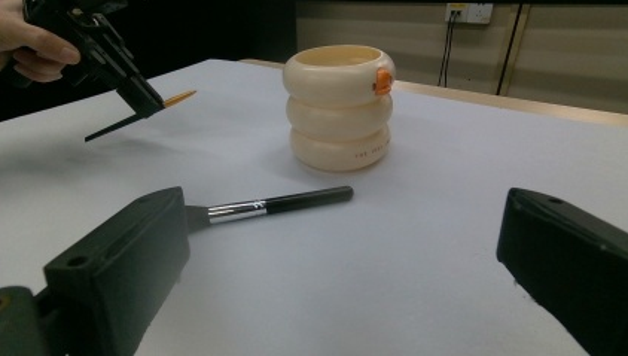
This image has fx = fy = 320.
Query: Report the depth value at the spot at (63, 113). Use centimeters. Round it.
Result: 49 cm
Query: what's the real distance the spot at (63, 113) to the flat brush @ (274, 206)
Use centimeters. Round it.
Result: 44 cm
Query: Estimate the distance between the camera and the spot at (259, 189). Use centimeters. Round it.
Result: 30 cm
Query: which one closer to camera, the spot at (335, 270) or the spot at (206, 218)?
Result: the spot at (335, 270)
